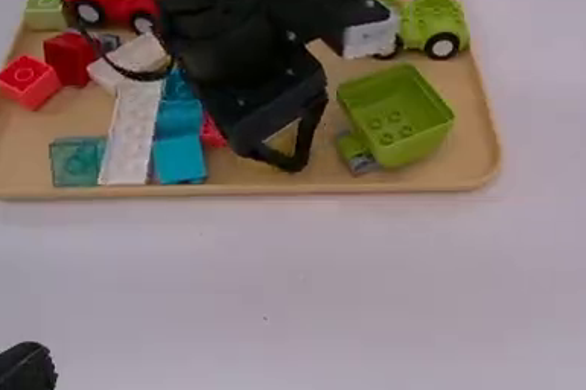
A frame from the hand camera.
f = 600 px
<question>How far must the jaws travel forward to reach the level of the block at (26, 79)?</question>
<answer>Approx. 13.8 in.</answer>
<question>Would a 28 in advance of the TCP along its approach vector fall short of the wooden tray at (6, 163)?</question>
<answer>Nope.</answer>
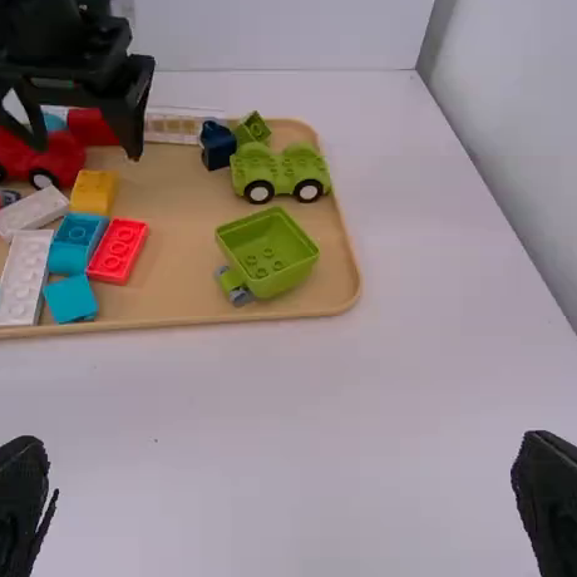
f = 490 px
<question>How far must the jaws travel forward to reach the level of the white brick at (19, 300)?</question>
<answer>Approx. 10.2 in.</answer>
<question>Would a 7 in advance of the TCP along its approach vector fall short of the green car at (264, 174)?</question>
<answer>Yep.</answer>
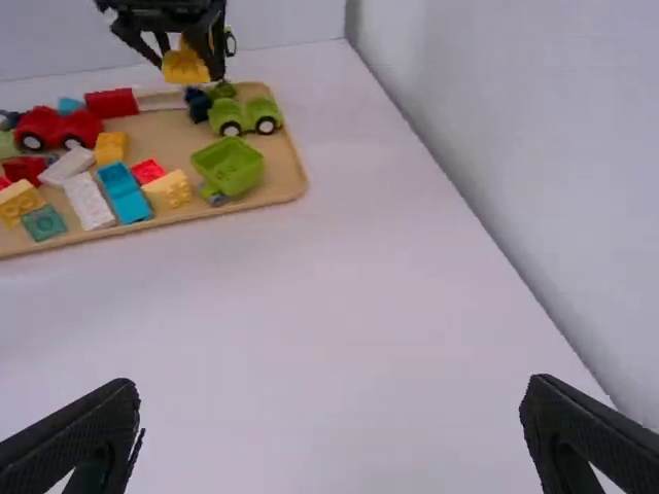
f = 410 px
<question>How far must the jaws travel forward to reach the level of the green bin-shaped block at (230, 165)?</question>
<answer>Approx. 16.1 in.</answer>
